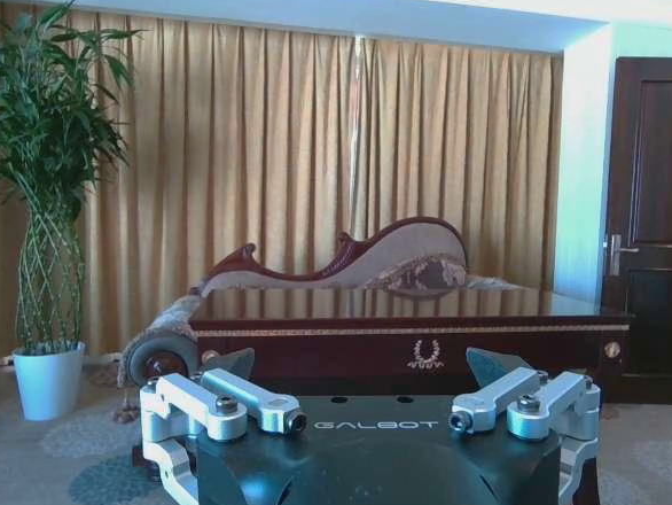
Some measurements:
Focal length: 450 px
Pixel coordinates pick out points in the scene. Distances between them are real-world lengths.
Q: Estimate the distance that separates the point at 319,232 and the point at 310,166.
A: 47 cm
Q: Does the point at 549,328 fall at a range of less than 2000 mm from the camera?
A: yep
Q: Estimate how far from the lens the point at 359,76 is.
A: 322 cm
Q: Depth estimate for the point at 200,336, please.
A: 107 cm
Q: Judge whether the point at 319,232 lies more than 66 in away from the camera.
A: yep
